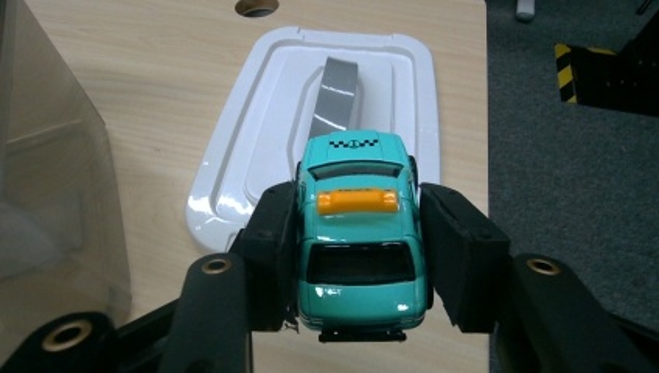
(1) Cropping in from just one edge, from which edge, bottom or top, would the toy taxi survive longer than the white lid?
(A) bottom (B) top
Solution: B
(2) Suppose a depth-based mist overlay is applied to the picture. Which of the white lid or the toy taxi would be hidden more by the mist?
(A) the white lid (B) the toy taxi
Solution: A
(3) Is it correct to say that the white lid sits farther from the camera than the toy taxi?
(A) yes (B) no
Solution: A
